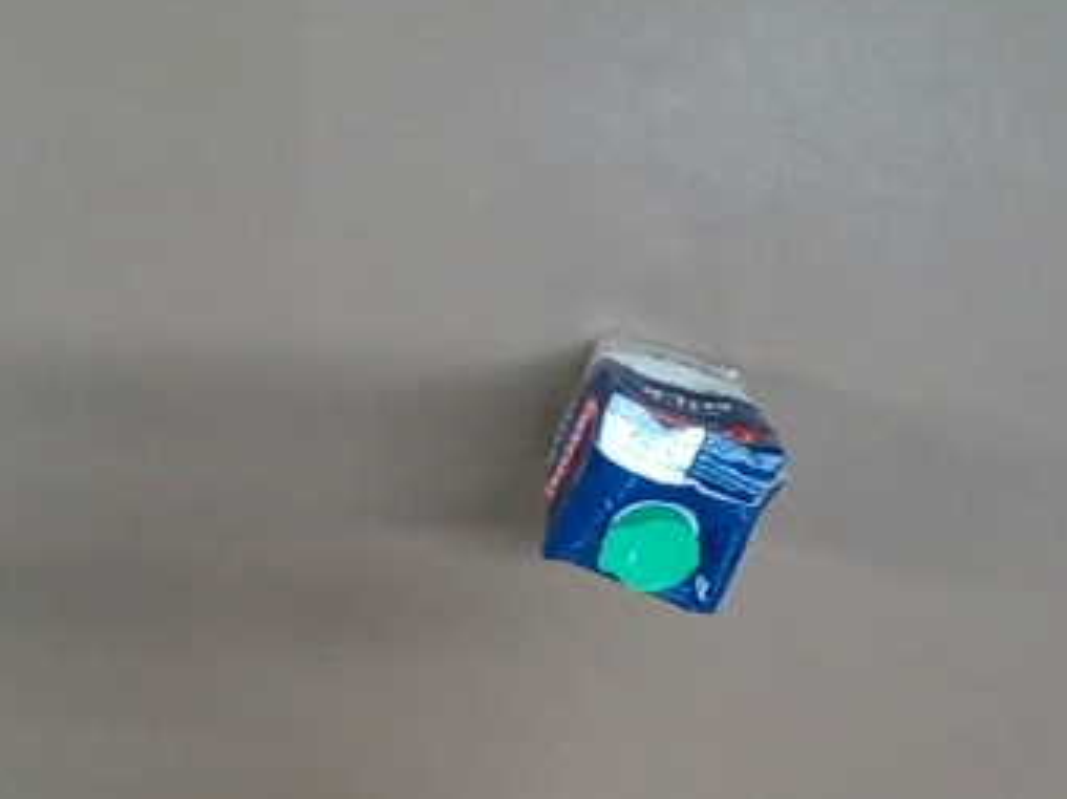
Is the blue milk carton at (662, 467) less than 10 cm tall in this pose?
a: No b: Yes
a: No

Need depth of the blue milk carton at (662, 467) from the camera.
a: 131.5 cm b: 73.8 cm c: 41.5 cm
c: 41.5 cm

